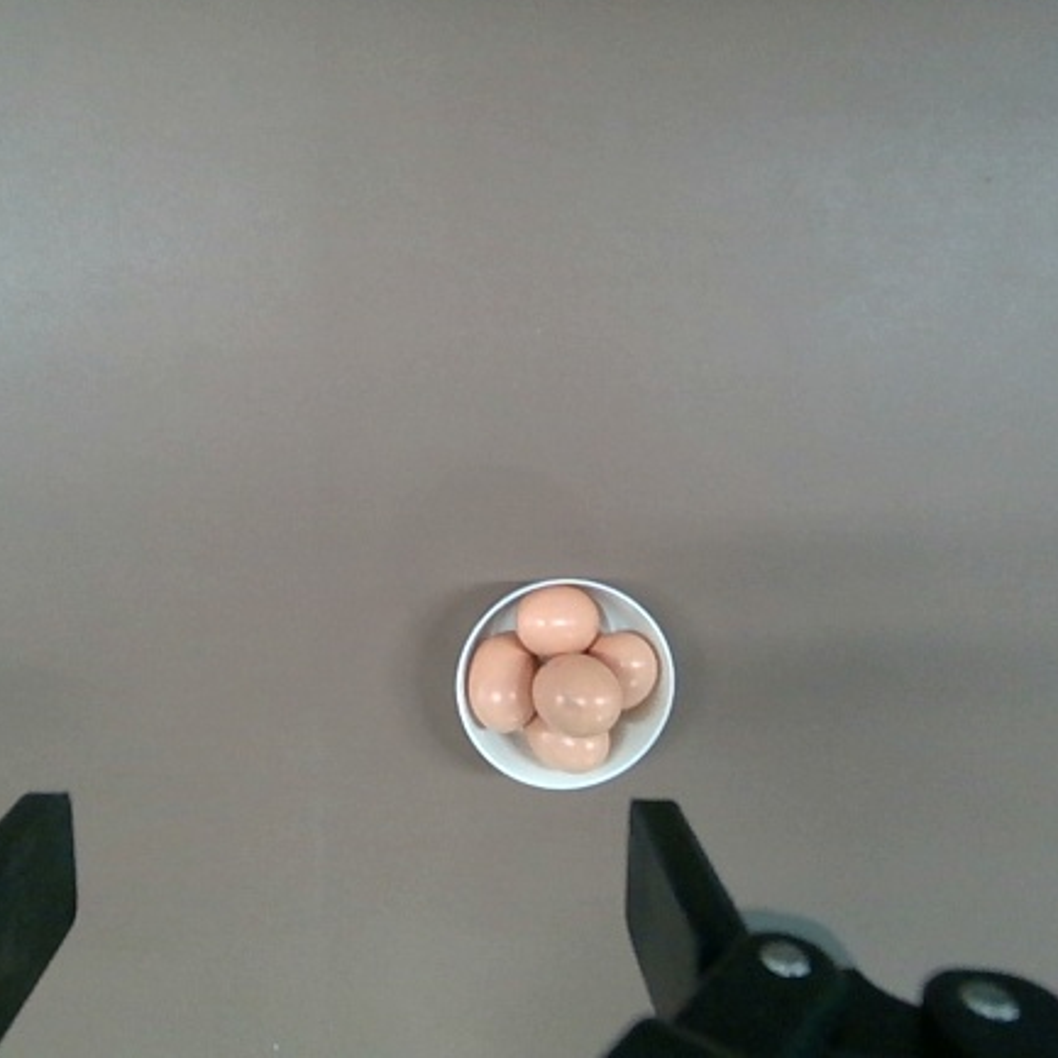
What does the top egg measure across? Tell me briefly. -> Somewhere near 4.6 cm.
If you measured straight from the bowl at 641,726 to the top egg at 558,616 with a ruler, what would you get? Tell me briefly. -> Somewhere around 8.1 cm.
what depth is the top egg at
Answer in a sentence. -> It's 50.4 cm away.
